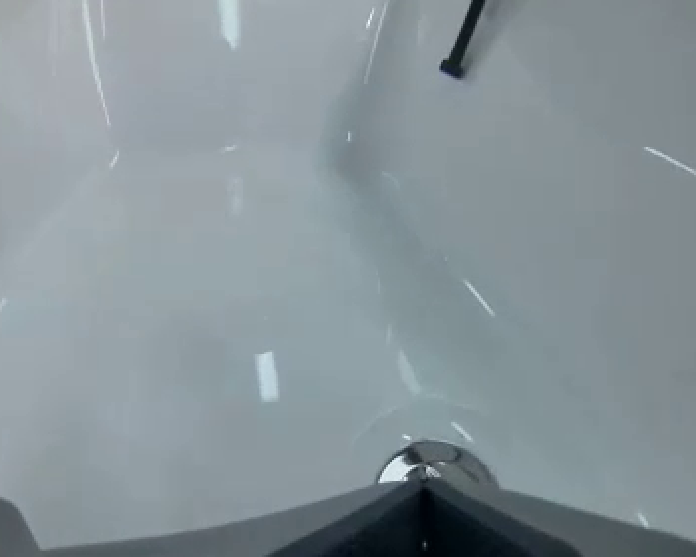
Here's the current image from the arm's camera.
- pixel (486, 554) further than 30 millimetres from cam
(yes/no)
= Yes.
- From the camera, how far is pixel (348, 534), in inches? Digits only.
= 2.3
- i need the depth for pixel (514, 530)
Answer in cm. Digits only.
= 5.0
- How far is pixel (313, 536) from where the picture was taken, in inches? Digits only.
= 2.3
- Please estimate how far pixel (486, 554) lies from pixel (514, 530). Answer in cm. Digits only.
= 1.1
